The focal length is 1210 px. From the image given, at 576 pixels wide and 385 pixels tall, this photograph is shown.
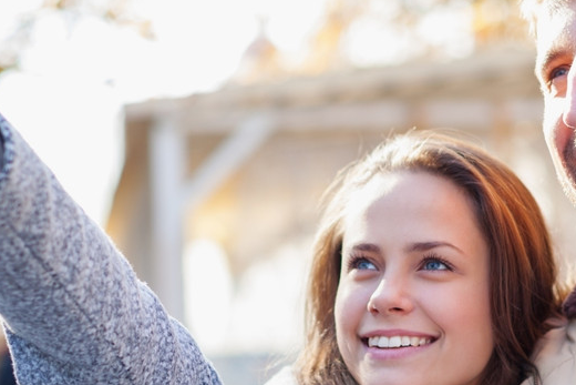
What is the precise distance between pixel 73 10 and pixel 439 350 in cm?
608

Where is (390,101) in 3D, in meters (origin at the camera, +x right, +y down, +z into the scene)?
(1.02, -0.89, 12.09)

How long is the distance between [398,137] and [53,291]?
120 centimetres

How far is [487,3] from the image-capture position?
1260 centimetres

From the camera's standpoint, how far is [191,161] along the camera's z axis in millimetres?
12397

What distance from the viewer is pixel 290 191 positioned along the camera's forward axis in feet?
40.3

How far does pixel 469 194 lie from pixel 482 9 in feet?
36.5

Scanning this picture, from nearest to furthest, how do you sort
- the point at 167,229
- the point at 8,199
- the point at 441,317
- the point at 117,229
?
the point at 8,199 → the point at 441,317 → the point at 167,229 → the point at 117,229

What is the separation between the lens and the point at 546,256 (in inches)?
87.5

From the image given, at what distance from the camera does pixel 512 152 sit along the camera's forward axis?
38.8 feet

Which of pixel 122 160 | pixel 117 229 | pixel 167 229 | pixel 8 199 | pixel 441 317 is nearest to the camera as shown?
pixel 8 199

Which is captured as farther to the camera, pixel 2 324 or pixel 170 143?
pixel 170 143

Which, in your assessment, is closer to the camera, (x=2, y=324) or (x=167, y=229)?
(x=2, y=324)

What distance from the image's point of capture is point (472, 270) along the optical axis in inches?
80.8

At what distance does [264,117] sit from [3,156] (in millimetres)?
10086

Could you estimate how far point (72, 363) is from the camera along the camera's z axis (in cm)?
153

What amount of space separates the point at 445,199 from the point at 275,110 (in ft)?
31.0

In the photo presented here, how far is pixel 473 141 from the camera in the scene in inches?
96.7

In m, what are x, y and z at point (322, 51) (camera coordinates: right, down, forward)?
(0.45, -1.78, 15.67)

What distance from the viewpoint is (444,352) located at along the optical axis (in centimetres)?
198

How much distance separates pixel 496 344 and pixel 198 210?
10743 millimetres

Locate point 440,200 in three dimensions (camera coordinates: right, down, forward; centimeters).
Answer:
(26, 1, 208)
